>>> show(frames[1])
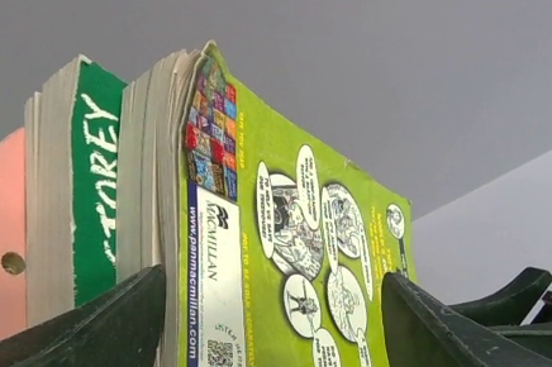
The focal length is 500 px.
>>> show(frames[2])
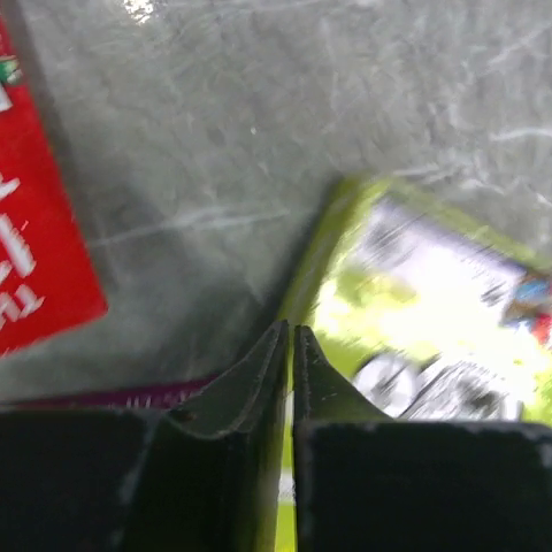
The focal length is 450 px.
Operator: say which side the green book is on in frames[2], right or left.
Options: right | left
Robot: right
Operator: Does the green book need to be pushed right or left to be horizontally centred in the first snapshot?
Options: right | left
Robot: right
